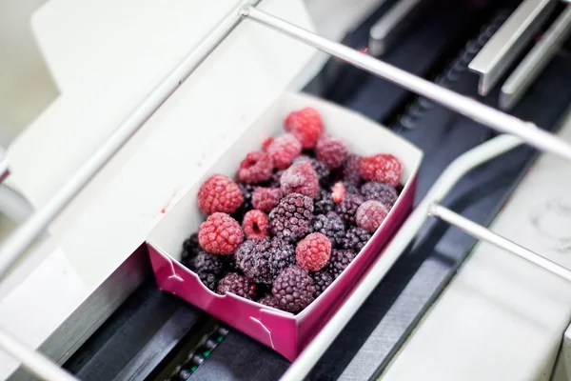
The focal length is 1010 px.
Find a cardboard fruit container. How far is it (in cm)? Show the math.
Position in the image: (329, 301)
Edges: (202, 309), (383, 128)
Span in pixels = sqrt((383 - 202)**2 + (309 - 128)**2) = 256 px
True span ~ 11.7 cm
Distance from the camera = focal length * true span / span in pixels = 1010 * 11.7 / 256 = 46.2 cm
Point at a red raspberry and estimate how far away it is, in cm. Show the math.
Position in the image: (220, 234)
Edges: (198, 234), (243, 234)
Span in pixels = 243 - 198 = 45 px
True span ~ 2.0 cm
Distance from the camera = focal length * true span / span in pixels = 1010 * 2.0 / 45 = 44.9 cm
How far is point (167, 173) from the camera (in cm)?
46.5
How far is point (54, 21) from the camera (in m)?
0.389
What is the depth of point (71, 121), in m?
0.411
